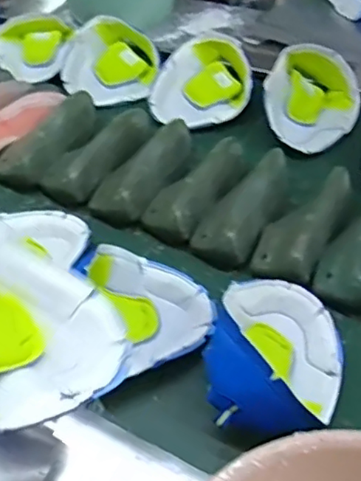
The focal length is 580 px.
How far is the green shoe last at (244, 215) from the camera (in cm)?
87.8
